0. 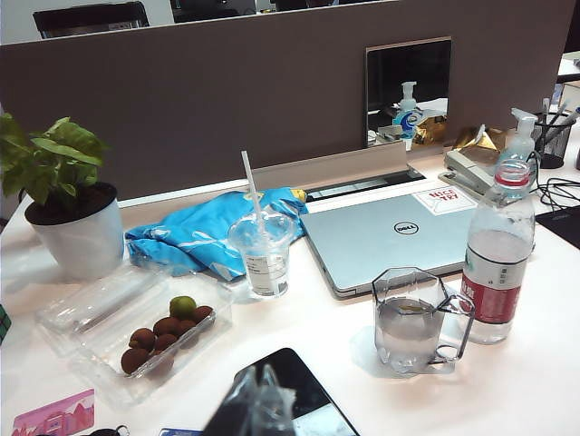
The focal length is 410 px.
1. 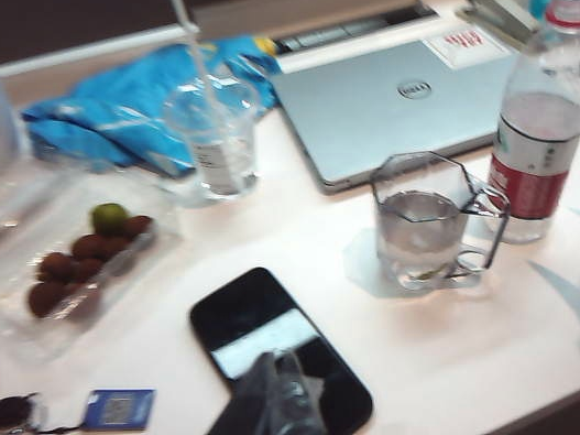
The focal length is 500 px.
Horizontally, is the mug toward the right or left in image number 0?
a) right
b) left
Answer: a)
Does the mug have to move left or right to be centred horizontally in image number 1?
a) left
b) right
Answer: a)
